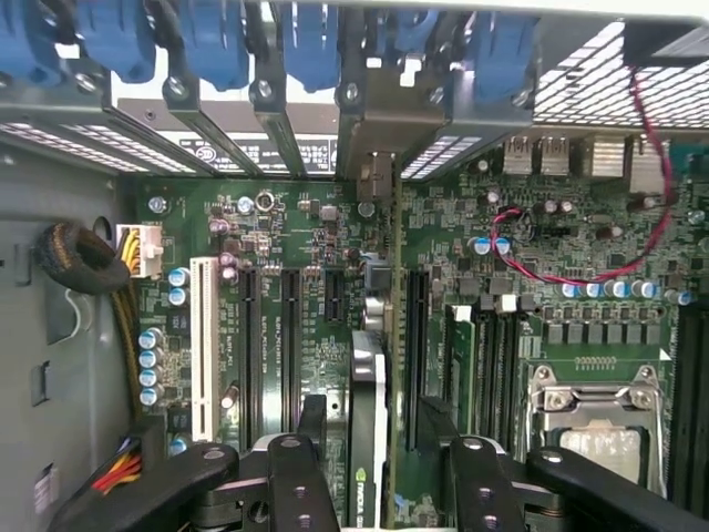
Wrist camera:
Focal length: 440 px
If I drew a straight line from the gpu seen at column 369, row 382 to the CPU socket seen at column 593, row 416, how long would it be?
14.4 centimetres.

If I drew a straight line from pixel column 352, row 273 to pixel column 183, row 270, how long would it be?
8.1 centimetres.

If I drew a straight line from pixel column 139, row 509 to pixel column 591, row 337, how long would it be?
21.1 centimetres.

